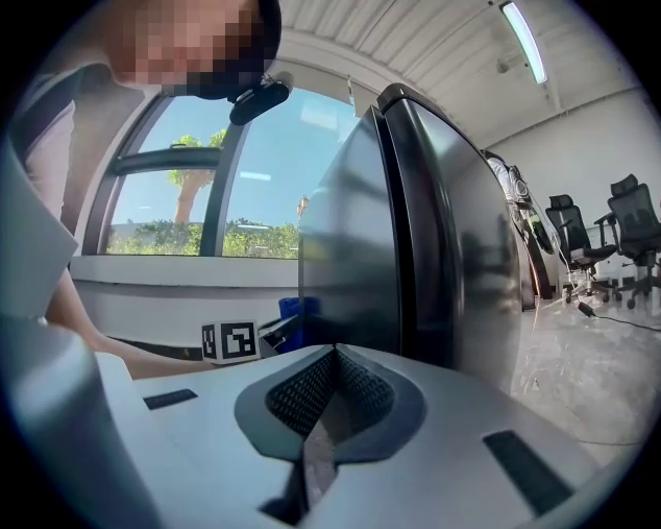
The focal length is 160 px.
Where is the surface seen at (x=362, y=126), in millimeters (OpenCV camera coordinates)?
(35, -155, 143)

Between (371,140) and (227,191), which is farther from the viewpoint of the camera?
(227,191)

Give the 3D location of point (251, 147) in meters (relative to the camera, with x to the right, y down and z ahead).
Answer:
(-0.521, -0.772, 0.849)

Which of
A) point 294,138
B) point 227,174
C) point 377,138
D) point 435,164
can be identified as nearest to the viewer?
point 435,164

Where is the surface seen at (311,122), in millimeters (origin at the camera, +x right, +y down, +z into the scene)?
(-160, -1141, 1022)

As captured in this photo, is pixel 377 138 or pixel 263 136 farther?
pixel 263 136

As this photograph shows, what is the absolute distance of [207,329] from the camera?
0.643ft

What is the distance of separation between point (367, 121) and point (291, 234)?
0.834 meters

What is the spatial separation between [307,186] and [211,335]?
3.309 ft

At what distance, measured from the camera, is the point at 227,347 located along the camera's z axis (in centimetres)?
19.1

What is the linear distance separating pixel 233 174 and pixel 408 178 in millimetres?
1014

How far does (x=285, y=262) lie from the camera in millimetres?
529

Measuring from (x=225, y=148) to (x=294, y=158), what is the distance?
1.465 feet

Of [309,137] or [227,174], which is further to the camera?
[309,137]

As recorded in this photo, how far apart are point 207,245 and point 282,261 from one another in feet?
1.454

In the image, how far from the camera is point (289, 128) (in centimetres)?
94.8

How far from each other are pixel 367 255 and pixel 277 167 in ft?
3.479

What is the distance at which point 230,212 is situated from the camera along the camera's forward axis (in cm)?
78.9

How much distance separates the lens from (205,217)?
654 mm

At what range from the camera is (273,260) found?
51.5 cm

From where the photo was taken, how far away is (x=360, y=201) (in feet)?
0.514

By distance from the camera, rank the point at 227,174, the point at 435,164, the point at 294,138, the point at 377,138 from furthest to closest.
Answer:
1. the point at 294,138
2. the point at 227,174
3. the point at 377,138
4. the point at 435,164

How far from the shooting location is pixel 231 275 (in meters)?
0.461
